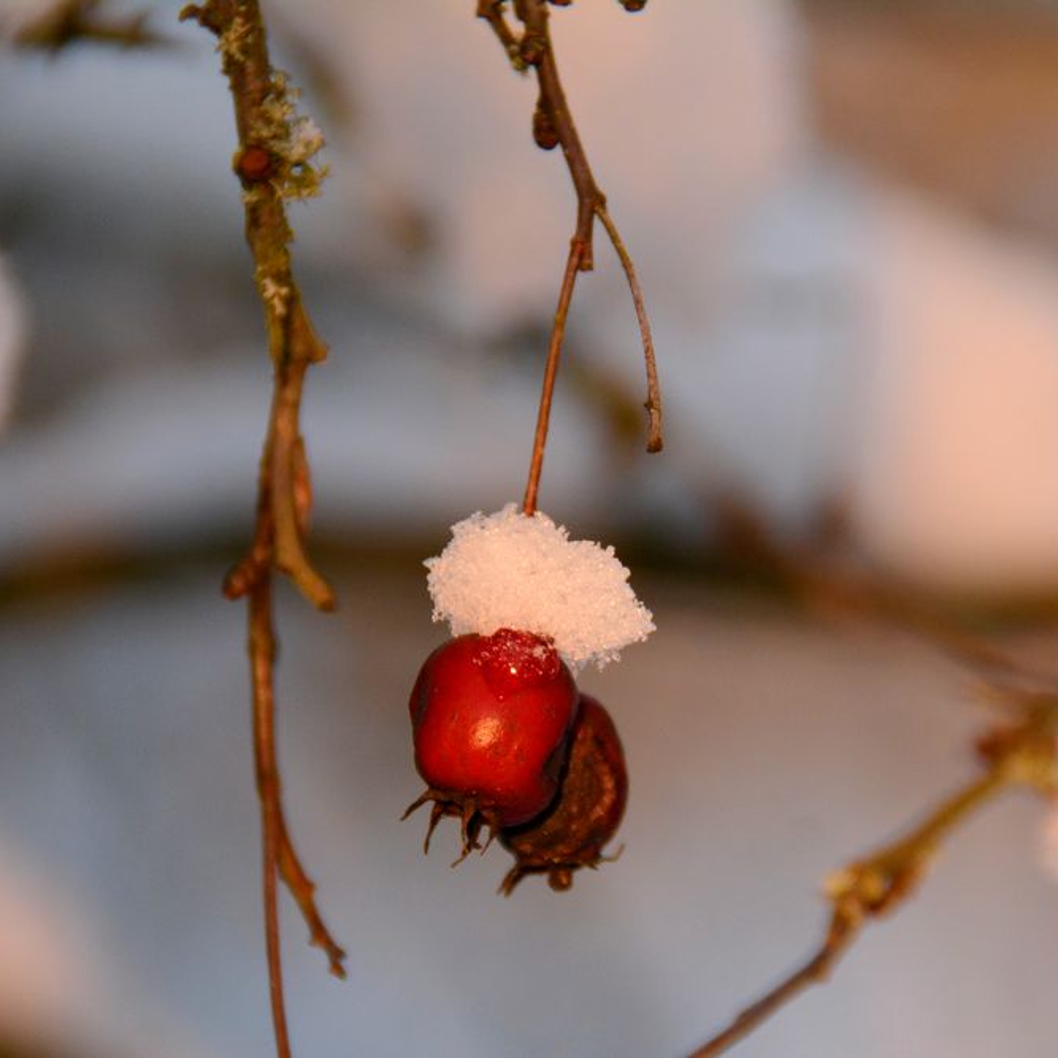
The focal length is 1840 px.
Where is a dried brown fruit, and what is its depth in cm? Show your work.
Pixel: (575, 808)
Edge pixels: (509, 895), (614, 724)
Apparent span = sqrt((614 - 509)^2 + (895 - 724)^2) = 201 px
Real span ≈ 1.1 cm
Depth = focal length * real span / apparent span = 1840 * 1.1 / 201 = 10.1 cm
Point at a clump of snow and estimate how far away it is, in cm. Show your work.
Pixel: (536, 586)
Edge pixels: (440, 554), (654, 625)
Apparent span = sqrt((654 - 440)^2 + (625 - 554)^2) = 225 px
Real span ≈ 1.2 cm
Depth = focal length * real span / apparent span = 1840 * 1.2 / 225 = 9.8 cm
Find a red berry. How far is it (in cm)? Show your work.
Pixel: (492, 728)
Edge pixels: (465, 854), (509, 628)
Apparent span = sqrt((509 - 465)^2 + (854 - 628)^2) = 230 px
Real span ≈ 1.2 cm
Depth = focal length * real span / apparent span = 1840 * 1.2 / 230 = 9.6 cm
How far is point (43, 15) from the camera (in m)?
0.115
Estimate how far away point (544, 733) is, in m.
0.094
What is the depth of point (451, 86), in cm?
14.9
